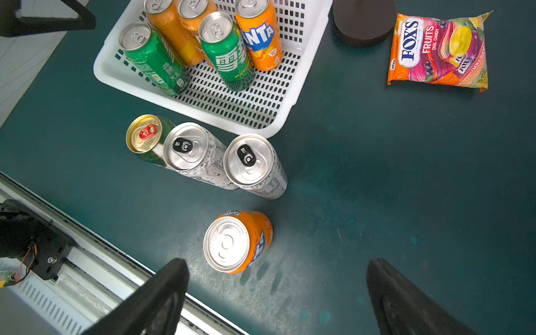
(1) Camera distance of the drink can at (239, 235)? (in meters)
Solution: 0.210m from the camera.
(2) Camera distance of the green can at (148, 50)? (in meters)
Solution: 0.304m from the camera.
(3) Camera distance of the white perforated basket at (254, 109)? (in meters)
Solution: 0.379m from the camera.
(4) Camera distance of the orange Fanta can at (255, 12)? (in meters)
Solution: 0.282m from the camera.
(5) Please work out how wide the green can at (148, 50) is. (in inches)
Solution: Probably around 2.5in.
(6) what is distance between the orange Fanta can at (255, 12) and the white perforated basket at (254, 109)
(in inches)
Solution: It's about 5.8in.
